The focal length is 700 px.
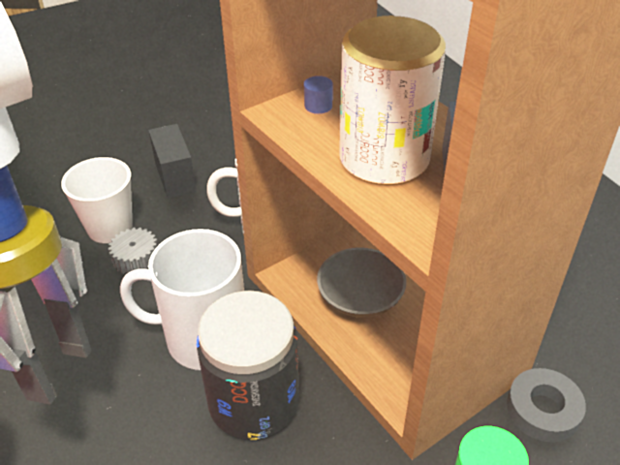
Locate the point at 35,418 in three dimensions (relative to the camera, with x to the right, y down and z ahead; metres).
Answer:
(-0.262, 0.177, 0.671)

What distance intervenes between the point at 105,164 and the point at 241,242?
187 mm

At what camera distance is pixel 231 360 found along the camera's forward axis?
574 millimetres

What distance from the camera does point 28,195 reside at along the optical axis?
90.5cm

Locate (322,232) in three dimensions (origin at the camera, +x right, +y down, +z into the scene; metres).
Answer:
(0.014, -0.001, 0.810)

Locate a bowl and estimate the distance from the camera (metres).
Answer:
(360,282), 0.766 metres

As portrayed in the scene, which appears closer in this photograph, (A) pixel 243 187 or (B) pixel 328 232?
(A) pixel 243 187

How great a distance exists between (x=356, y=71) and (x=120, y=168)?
0.424 metres

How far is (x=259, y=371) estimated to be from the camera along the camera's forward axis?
58.2 cm

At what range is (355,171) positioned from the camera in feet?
1.822

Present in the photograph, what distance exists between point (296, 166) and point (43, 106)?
0.624 m

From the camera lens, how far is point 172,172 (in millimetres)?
874

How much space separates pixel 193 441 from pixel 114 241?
26.8cm

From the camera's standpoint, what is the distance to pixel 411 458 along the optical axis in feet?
2.091

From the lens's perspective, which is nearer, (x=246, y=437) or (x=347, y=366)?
(x=246, y=437)

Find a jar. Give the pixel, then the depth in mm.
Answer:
[249,364], 573 mm

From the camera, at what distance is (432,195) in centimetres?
54.7

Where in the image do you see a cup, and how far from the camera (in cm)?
(96,184), 84.8 cm

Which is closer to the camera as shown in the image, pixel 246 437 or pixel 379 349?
pixel 246 437

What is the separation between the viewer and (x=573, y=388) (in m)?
0.668
